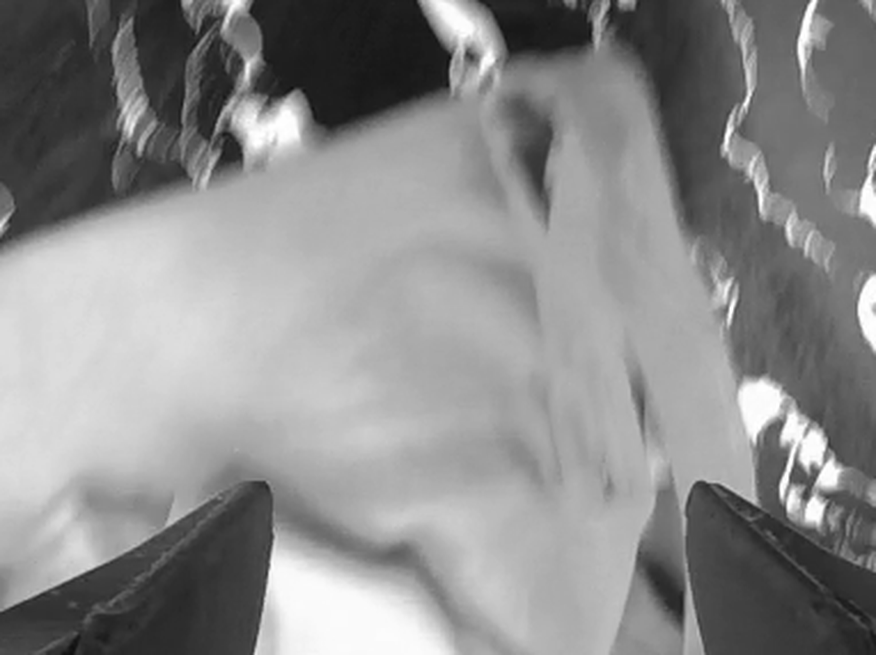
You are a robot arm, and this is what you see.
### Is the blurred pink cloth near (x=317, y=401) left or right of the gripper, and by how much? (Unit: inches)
1.8 inches left

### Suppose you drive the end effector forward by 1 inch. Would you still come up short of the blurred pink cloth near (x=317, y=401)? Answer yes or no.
Yes

